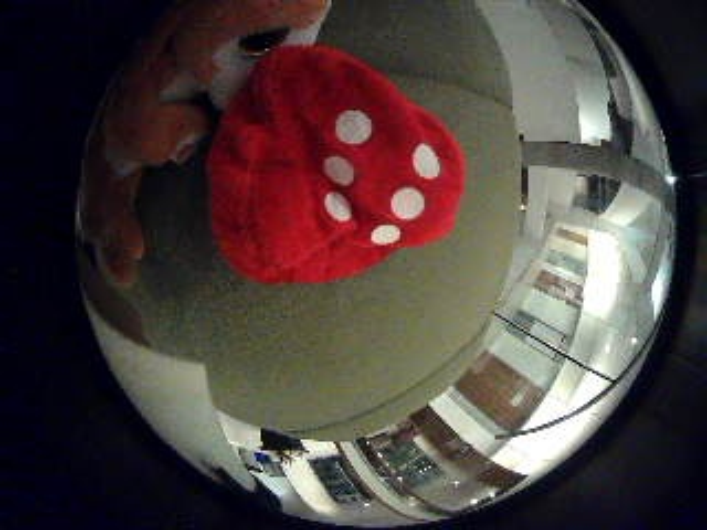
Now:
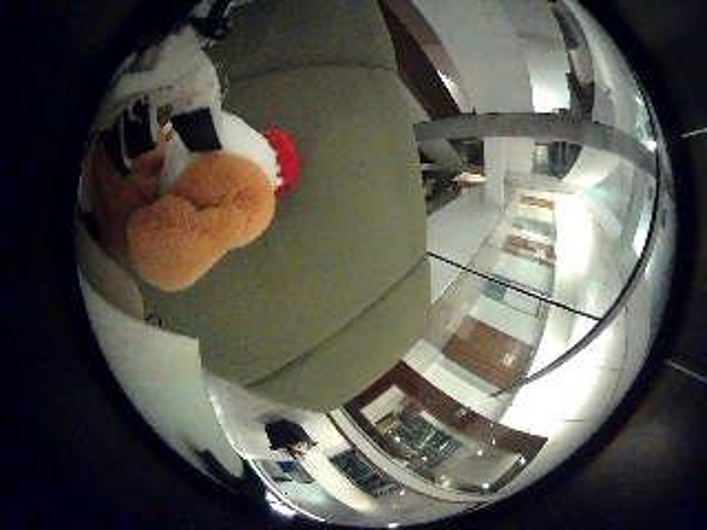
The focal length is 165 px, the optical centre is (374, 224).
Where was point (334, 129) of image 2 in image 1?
[472, 193]
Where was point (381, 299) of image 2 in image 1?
[441, 363]
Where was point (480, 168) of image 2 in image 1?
[523, 197]
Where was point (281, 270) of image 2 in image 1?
[366, 367]
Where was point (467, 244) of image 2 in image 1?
hidden
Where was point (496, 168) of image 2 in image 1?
[537, 199]
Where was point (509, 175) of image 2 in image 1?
[549, 207]
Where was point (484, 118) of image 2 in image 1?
[534, 146]
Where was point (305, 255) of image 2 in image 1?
[398, 349]
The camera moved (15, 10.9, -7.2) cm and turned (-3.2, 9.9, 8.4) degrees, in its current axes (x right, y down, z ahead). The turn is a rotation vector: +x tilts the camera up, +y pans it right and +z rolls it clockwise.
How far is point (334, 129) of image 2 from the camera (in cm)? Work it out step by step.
Match in image 1: (472, 193)
Lens distortion: too large to triangulate
Depth ~ 26.9 cm
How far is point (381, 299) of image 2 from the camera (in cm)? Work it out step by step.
Match in image 1: (441, 363)
Lens distortion: too large to triangulate
Depth ~ 46.5 cm
